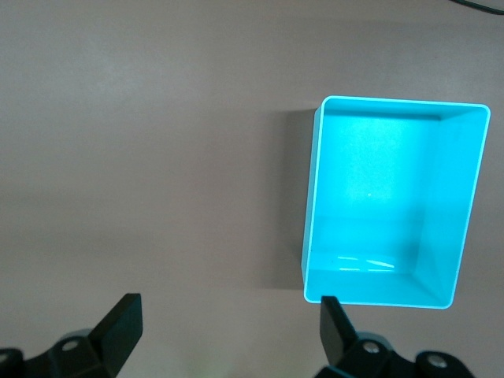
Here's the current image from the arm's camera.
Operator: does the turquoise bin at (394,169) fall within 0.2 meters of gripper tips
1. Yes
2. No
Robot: 2
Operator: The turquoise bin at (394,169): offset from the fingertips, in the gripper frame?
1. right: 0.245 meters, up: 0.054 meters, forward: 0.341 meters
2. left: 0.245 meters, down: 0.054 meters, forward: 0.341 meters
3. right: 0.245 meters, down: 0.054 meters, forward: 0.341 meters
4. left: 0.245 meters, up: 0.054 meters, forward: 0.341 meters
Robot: 1
